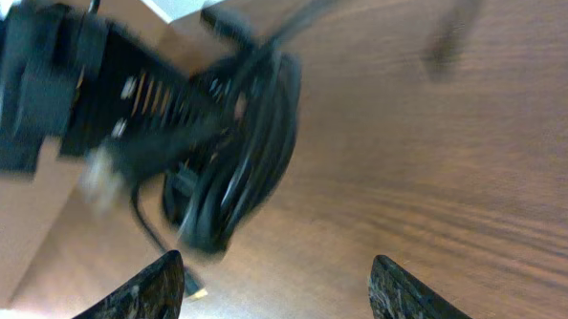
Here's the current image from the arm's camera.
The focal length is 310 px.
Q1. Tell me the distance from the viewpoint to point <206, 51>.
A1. Estimated at 65.4 cm.

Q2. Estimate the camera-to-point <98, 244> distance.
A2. Maybe 55.3 cm.

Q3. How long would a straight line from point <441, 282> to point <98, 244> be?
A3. My estimate is 56.1 cm.

